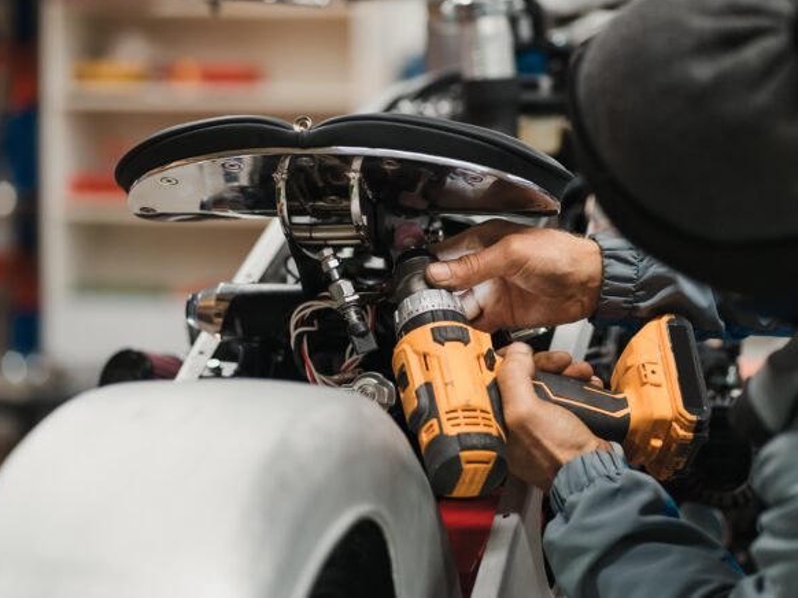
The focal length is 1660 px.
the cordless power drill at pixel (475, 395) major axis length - 0.209 m
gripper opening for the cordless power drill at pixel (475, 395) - 0.079 m
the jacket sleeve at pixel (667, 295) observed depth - 1.226 m
